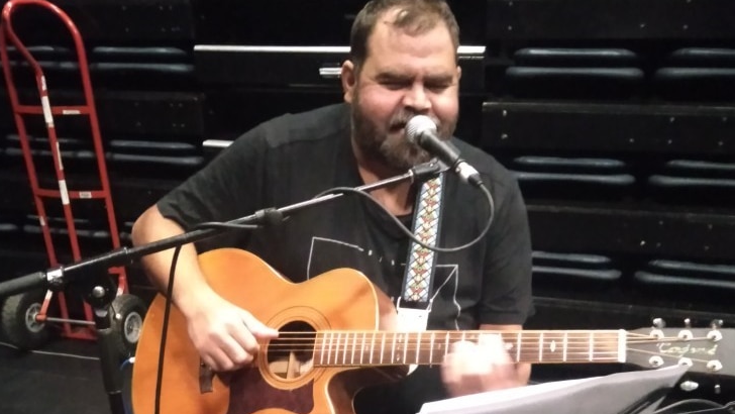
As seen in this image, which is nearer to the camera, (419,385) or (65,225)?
(419,385)

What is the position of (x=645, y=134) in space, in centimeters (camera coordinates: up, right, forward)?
(20, 77, 196)

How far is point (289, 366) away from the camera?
131cm

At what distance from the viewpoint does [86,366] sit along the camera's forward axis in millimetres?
2538

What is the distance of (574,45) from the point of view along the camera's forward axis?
2.04 meters

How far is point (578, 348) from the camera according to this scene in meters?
1.10

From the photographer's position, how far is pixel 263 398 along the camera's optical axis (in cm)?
128

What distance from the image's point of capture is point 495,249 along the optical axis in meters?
1.41

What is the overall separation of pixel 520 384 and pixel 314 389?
1.22ft

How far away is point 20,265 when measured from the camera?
2758 millimetres

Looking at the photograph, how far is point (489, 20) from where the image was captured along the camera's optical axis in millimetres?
2020

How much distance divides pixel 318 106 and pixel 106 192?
0.81 metres

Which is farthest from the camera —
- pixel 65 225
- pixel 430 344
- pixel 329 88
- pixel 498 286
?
pixel 65 225

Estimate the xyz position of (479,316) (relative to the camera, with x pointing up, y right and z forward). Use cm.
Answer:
(-22, 23, 145)

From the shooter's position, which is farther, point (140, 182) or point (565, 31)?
point (140, 182)

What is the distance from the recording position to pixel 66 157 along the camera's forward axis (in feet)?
8.47

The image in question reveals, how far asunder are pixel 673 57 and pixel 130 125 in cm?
175

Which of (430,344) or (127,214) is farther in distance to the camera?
(127,214)

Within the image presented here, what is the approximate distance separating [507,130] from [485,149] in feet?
0.38

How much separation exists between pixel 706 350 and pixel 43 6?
224 centimetres

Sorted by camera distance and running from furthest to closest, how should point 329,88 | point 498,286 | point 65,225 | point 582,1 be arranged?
point 65,225, point 329,88, point 582,1, point 498,286

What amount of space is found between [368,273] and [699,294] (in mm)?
1195

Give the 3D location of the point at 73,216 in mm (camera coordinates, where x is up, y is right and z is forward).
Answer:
(-36, -1109, 2676)
